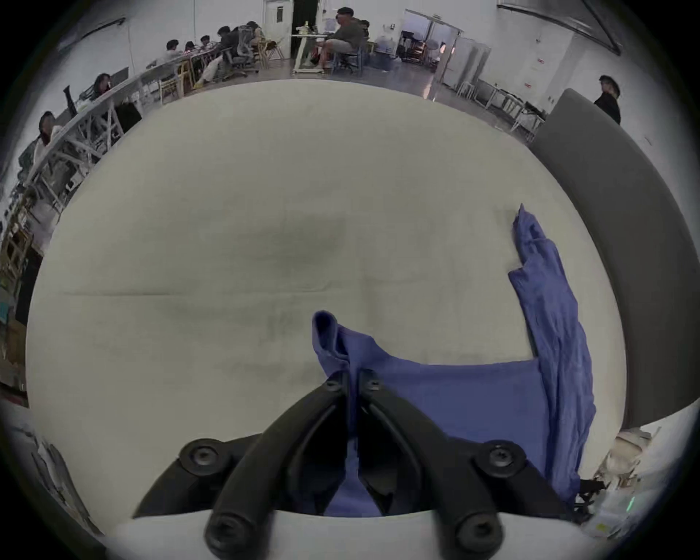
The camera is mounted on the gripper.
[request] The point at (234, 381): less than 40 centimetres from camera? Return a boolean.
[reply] True
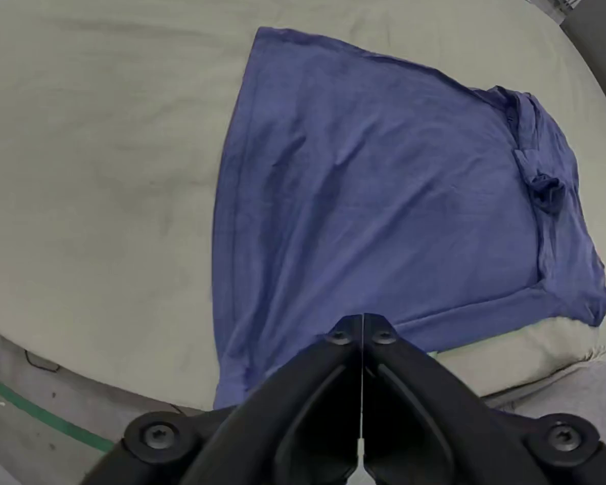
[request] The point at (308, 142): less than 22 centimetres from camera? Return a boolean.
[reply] False
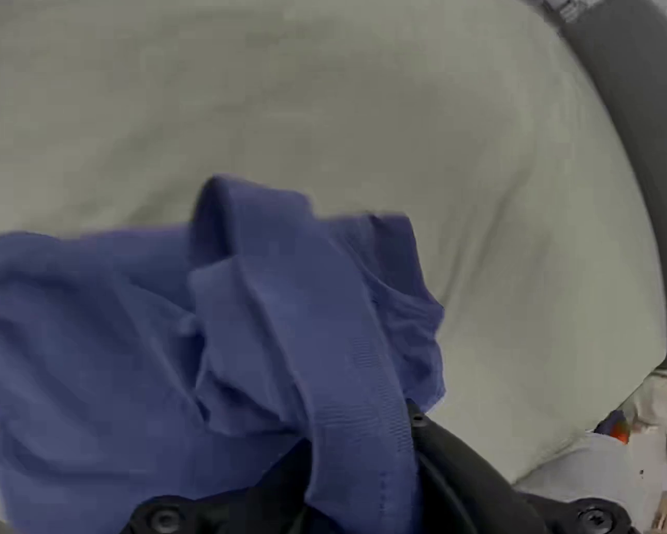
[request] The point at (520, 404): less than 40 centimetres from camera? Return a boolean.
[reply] True
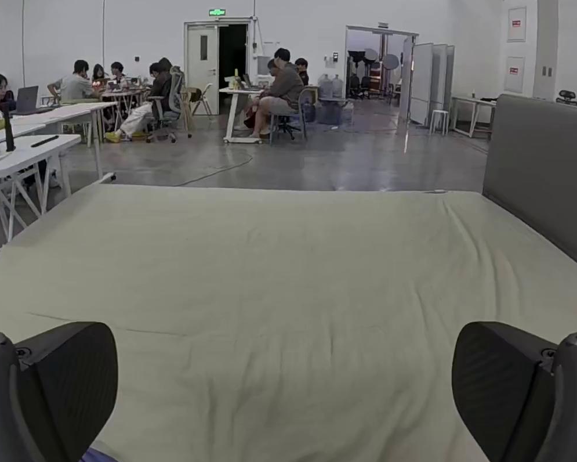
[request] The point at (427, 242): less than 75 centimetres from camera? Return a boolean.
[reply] False
